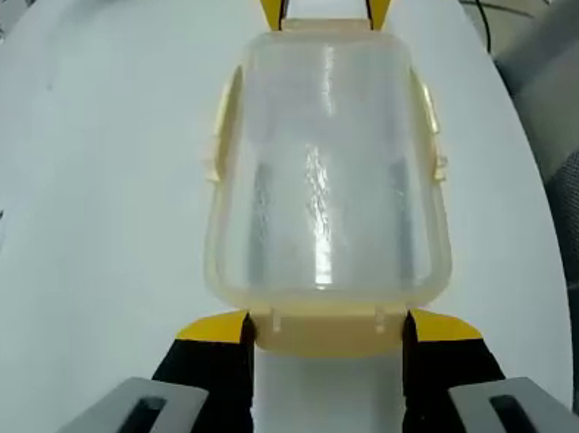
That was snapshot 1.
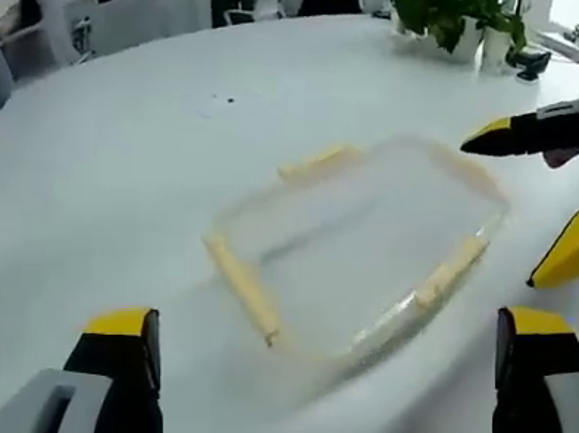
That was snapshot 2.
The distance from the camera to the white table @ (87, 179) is 30 centimeters.
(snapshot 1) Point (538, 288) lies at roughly 18 centimeters from the camera.
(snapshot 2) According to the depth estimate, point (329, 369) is 17 centimeters from the camera.
